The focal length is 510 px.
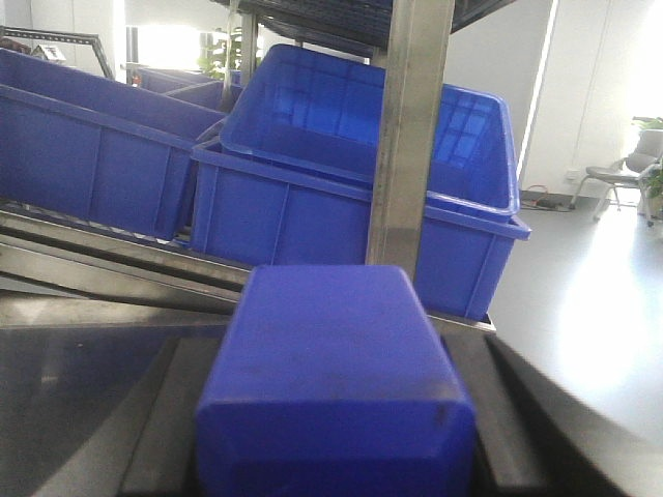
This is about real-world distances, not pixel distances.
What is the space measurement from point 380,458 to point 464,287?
705 millimetres

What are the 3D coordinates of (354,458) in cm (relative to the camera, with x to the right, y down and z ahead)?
(0.4, 3.1, 7.1)

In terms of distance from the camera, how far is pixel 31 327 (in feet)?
1.933

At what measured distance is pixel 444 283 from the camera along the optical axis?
0.741m

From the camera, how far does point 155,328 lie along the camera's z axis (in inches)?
24.27

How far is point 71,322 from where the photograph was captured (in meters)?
0.612

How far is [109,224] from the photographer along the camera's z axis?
2.485 feet

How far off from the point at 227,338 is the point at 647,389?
221.9 cm

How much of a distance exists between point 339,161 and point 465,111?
0.246 meters

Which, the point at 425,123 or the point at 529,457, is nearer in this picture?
the point at 529,457

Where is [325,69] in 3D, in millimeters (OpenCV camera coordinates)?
(-6, -290, 921)

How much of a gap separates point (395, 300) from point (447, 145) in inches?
36.25

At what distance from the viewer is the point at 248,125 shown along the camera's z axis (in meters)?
0.788

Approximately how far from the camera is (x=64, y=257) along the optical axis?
67.7 centimetres

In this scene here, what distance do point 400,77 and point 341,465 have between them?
557 mm

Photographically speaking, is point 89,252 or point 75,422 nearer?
point 75,422

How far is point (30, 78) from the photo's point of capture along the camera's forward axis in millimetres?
907

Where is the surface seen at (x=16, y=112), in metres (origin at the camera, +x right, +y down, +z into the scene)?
(-0.436, -0.166, 0.721)

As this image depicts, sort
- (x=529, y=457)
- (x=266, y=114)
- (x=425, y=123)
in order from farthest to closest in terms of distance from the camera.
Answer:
(x=266, y=114), (x=425, y=123), (x=529, y=457)

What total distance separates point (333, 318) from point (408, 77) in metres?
0.529

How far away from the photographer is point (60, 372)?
515 millimetres

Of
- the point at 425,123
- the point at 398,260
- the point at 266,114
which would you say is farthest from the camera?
the point at 266,114
